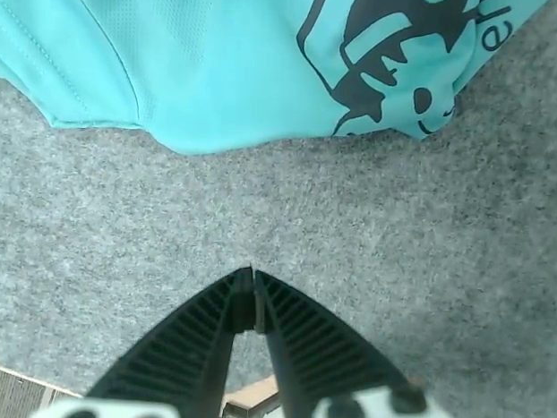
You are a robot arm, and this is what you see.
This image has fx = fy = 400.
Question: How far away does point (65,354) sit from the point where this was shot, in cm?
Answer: 24.2cm

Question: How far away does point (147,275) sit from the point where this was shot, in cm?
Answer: 22.7cm

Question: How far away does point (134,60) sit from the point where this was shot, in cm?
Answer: 17.4cm

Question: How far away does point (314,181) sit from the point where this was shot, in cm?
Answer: 21.0cm

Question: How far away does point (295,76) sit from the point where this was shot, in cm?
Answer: 16.2cm

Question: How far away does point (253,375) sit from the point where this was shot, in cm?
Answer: 24.3cm

